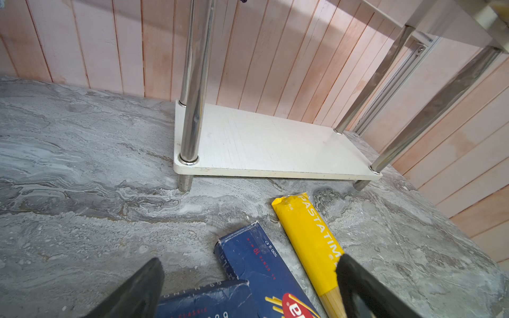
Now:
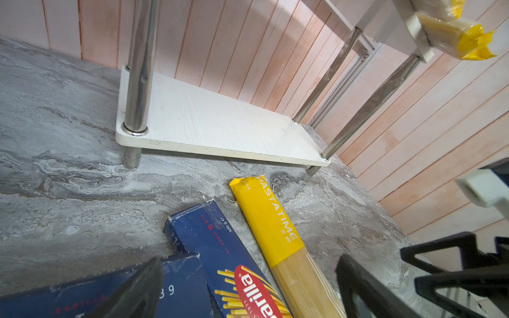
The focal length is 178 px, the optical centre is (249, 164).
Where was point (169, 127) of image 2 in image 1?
[216, 154]
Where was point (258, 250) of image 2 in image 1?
[304, 274]
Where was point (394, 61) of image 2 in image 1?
[460, 51]
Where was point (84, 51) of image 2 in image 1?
[146, 90]
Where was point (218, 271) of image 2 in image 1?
[266, 298]
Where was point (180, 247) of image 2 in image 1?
[229, 270]
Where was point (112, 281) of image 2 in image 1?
[178, 304]
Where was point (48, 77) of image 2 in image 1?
[123, 117]
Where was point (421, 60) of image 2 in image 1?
[501, 51]
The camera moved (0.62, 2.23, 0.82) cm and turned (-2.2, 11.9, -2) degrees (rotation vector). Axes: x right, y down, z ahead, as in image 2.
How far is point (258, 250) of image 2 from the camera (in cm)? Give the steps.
Same point in image 1: (304, 274)
Lens distortion: small, but non-square pixels can throw off triangulation
Depth by eye ≈ 28.6 cm
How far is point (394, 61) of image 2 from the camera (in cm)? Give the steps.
Same point in image 1: (460, 51)
Lens distortion: small, but non-square pixels can throw off triangulation
Depth by eye ≈ 70.2 cm
